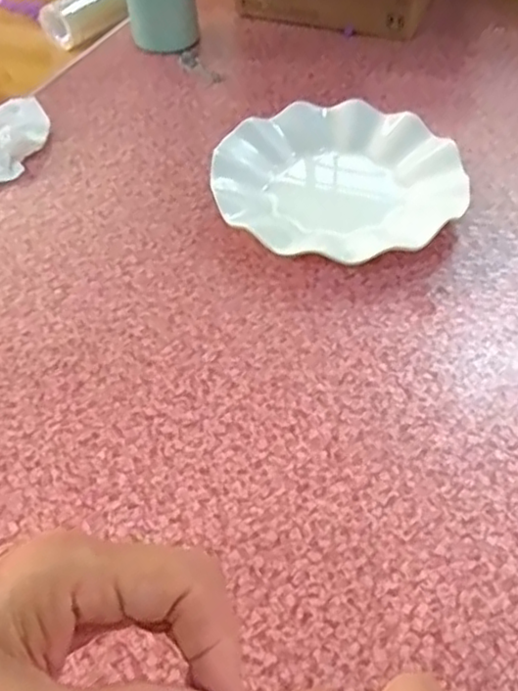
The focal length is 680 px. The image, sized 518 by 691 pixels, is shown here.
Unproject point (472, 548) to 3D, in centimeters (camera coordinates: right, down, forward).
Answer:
(10.4, 9.8, 33.4)

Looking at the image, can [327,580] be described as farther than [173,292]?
No

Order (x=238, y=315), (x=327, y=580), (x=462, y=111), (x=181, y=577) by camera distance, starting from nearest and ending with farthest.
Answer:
(x=181, y=577) < (x=327, y=580) < (x=238, y=315) < (x=462, y=111)

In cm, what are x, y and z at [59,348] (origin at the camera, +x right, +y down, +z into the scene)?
(-12.1, 0.1, 42.7)

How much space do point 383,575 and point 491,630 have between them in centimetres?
5.2

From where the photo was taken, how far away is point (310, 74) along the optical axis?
0.615 metres

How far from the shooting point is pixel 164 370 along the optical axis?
412mm

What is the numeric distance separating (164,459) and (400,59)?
0.458 m

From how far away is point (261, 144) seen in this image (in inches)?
20.59

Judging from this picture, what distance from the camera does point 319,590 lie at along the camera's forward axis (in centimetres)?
32.6

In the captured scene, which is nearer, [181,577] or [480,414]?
[181,577]

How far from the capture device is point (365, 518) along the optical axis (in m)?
0.346

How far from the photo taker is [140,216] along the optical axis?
50.0cm

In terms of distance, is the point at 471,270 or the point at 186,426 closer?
the point at 186,426

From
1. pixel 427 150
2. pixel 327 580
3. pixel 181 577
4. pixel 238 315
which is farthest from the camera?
pixel 427 150

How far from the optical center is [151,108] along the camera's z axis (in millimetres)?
594

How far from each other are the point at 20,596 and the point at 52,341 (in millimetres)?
237

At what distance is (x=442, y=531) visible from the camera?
0.340 meters

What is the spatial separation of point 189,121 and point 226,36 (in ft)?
0.514

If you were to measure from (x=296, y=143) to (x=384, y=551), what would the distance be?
32.6 cm

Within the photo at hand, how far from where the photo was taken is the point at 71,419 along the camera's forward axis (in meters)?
0.394

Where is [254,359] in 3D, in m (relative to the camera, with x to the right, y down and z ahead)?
(-0.003, 0.008, 0.413)

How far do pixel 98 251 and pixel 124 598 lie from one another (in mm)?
303
